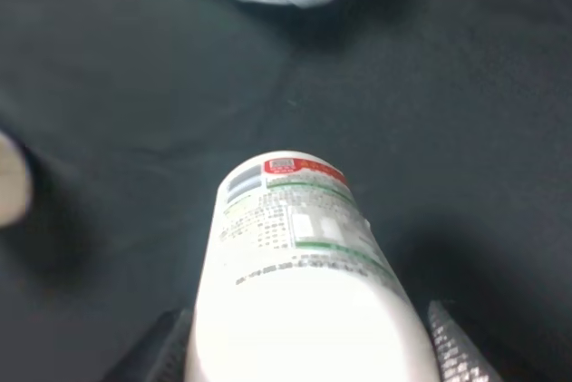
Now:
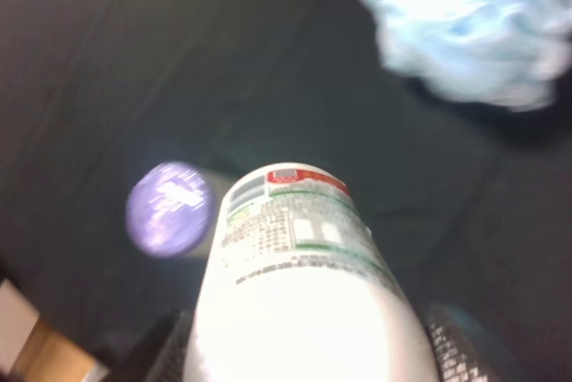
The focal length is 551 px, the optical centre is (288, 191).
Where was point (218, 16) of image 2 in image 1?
out of view
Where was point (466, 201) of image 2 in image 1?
[264, 133]
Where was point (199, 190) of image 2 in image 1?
out of view
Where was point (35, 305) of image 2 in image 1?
out of view
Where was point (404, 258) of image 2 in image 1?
[201, 208]
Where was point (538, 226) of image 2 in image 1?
[345, 156]
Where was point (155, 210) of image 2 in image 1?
out of view
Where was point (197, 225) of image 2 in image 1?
out of view
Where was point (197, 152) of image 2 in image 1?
out of view
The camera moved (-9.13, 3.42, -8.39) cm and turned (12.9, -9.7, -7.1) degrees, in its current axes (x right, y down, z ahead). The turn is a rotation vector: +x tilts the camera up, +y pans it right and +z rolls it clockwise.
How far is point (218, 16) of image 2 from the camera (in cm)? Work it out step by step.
Same point in image 1: out of view, so can't triangulate
Estimated depth ≈ 51.4 cm
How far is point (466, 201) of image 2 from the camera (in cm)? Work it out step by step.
Same point in image 1: (264, 133)
Lens distortion: small
Corrected for the turn = (264, 133) rotated by (-12.9, 9.7, 7.1) degrees = (358, 261)
Parallax in x = 358 - 466 = -108 px
Pixels from centre = 358 - 288 = 70 px
Depth = (focal length × move right - pixels from centre × move ahead) / parallax = (551 × (-9.13) - 70 × (-8.39)) / (-108) = (-5030.63 - (-587.3)) / (-108) = -4443.33 / (-108) = 41.1 cm
